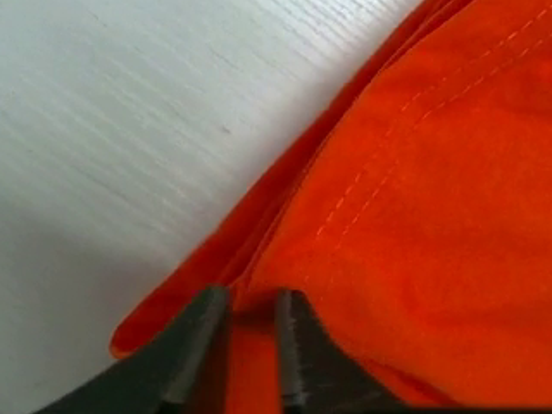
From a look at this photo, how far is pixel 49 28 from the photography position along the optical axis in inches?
6.70

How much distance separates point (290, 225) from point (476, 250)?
0.05m

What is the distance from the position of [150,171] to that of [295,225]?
0.136ft

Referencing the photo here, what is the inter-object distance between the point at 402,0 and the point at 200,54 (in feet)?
0.18

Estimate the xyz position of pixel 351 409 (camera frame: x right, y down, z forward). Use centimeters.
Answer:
(0.9, 2.5, 8.1)

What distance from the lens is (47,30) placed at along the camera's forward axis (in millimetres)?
170

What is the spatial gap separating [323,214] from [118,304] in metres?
0.06

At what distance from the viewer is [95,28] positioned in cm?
17.2

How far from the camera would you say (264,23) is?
0.583 feet

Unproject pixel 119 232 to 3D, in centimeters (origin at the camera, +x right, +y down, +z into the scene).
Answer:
(-4.2, 0.7, 18.4)

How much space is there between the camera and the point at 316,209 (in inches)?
7.04

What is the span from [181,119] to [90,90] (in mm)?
24

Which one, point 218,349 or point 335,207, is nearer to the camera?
point 218,349

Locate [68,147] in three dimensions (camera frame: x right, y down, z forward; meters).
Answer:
(-0.054, -0.015, 0.177)

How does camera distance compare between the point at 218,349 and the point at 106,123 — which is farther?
the point at 106,123

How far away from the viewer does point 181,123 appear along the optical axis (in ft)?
0.59

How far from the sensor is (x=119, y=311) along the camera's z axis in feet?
0.62

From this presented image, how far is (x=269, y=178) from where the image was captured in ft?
0.60

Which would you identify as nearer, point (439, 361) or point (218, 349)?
point (218, 349)

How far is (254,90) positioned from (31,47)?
57 mm

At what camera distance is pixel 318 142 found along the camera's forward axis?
0.594 feet
